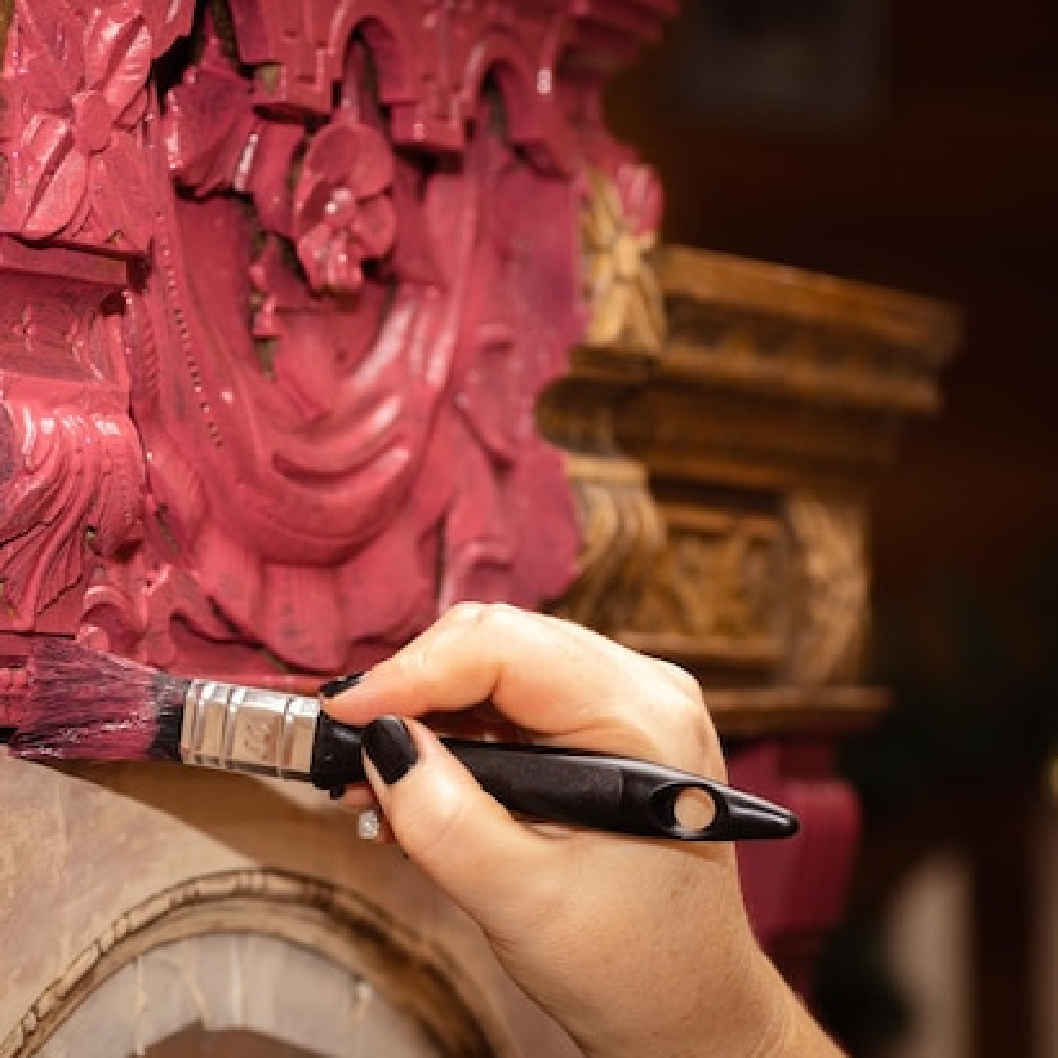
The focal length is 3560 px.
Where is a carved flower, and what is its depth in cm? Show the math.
Position in the image: (623, 259)
Edge pixels: (620, 169), (625, 344)
Span in the image = sqrt((625 - 620)^2 + (344 - 169)^2) = 175 px
Actual span ≈ 5.8 cm
Distance = focal length * actual span / span in the image = 3560 * 5.8 / 175 = 118.0 cm
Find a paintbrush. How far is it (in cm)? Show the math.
Position in the image: (329, 749)
Edge pixels: (27, 695), (793, 827)
Span in the image = sqrt((793 - 27)^2 + (827 - 695)^2) = 777 px
Actual span ≈ 21.0 cm
Distance = focal length * actual span / span in the image = 3560 * 21.0 / 777 = 96.2 cm
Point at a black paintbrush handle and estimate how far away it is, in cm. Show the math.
Position in the image: (581, 790)
Edge pixels: (318, 744), (798, 821)
Span in the image = sqrt((798 - 318)^2 + (821 - 744)^2) = 486 px
Actual span ≈ 12.8 cm
Distance = focal length * actual span / span in the image = 3560 * 12.8 / 486 = 93.8 cm
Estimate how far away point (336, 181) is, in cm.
105.6
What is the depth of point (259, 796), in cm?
105.5
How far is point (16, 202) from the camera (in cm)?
94.5
